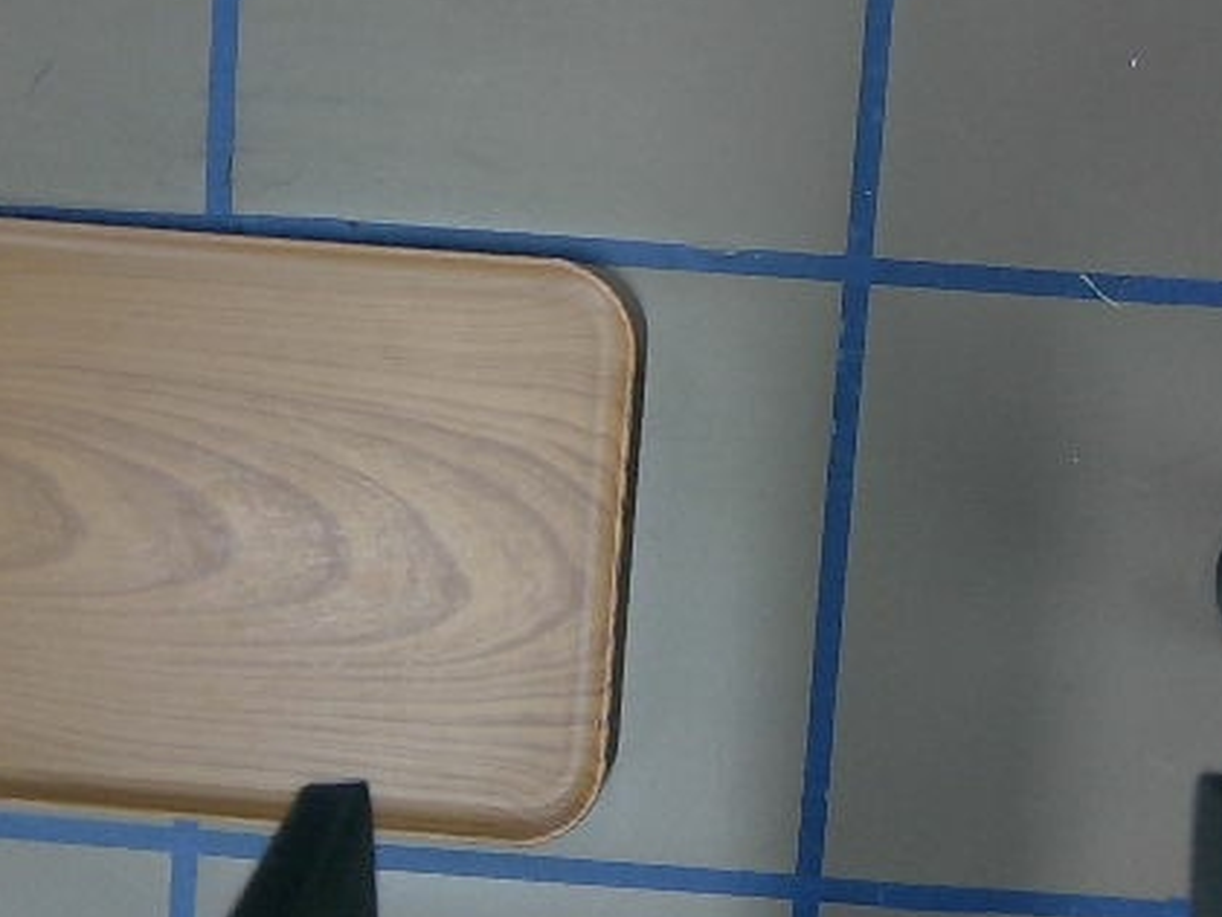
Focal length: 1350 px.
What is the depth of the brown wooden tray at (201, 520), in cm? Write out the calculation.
Actual span ≈ 22.2 cm
Edge pixels: (192, 810), (235, 240)
Span in the image = √((235 - 192)² + (810 - 240)²) = 572 px
Depth = focal length · actual span / span in the image = 1350 · 22.2 / 572 = 52.4 cm
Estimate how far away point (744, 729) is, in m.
0.52
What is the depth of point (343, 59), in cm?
50.7
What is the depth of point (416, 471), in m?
0.51
